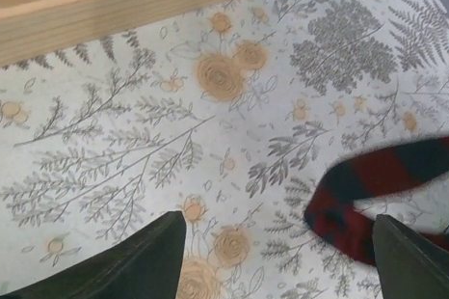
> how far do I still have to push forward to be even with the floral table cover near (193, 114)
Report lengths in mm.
161
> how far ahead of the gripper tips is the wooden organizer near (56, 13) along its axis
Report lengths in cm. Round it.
16
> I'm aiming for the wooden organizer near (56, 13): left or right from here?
left
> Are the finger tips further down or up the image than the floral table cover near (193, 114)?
down
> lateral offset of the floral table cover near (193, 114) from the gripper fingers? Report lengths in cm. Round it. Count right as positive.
-7
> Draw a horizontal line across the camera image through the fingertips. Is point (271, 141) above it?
yes
